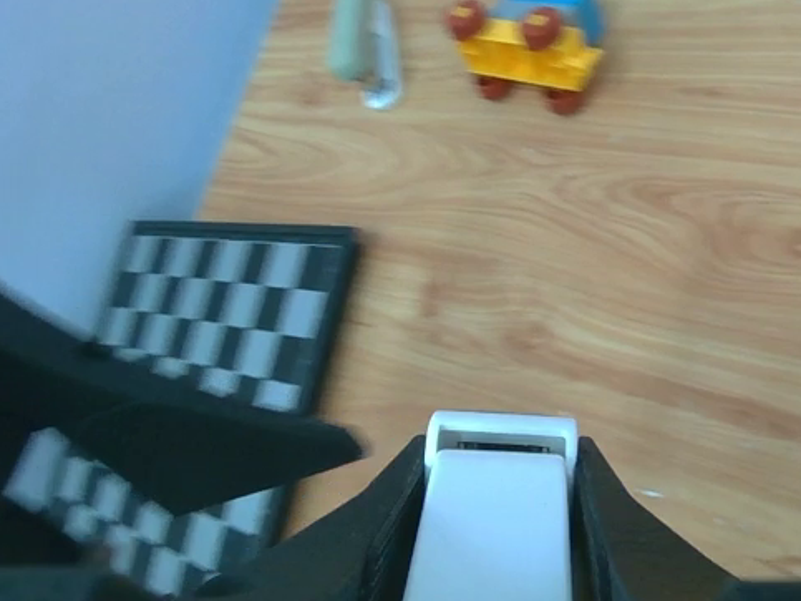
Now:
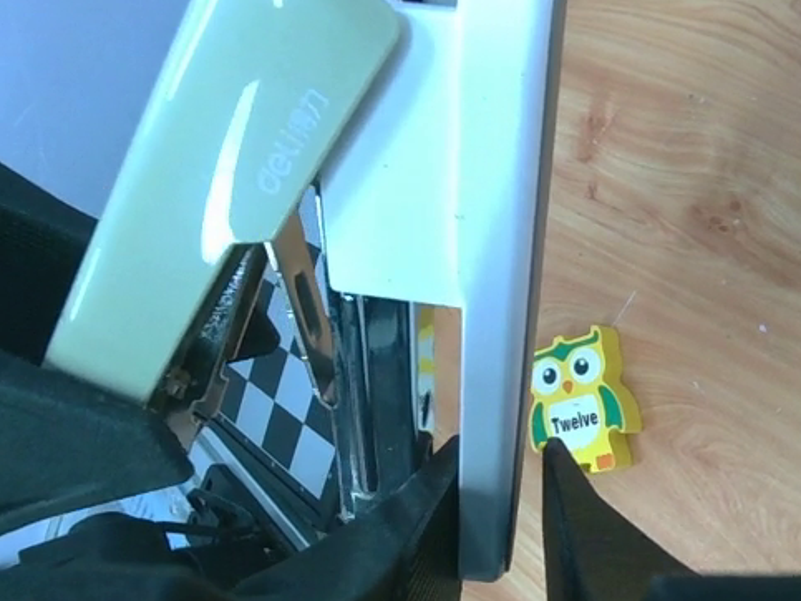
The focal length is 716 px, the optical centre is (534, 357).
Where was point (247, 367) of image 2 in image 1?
[157, 535]
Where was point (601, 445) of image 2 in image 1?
hidden
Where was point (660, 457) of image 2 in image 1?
hidden
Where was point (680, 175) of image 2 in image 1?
[495, 314]
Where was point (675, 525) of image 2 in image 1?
hidden
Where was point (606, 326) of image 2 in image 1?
hidden
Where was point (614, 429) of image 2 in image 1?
hidden
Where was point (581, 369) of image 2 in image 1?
hidden
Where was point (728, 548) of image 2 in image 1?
hidden
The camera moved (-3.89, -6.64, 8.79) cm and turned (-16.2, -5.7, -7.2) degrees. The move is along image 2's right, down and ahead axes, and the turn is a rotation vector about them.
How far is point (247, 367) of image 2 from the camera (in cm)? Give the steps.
In image 1: (157, 535)
Lens distortion: small
With the camera's turn undone = (157, 535) rotated by (16.2, 5.7, 7.2) degrees = (245, 285)
Parallax in y = 285 - 367 = -82 px
Pixels from centre = 285 - 357 = -72 px
Depth = (focal length * move down - pixels from centre * move ahead) / parallax = (716 * (-6.64) - (-72) * 8.79) / (-82) = (-4754.24 - (-632.88)) / (-82) = -4121.36 / (-82) = 50.3 cm
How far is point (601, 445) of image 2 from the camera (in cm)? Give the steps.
In image 1: hidden, so can't triangulate
Depth: about 33.9 cm
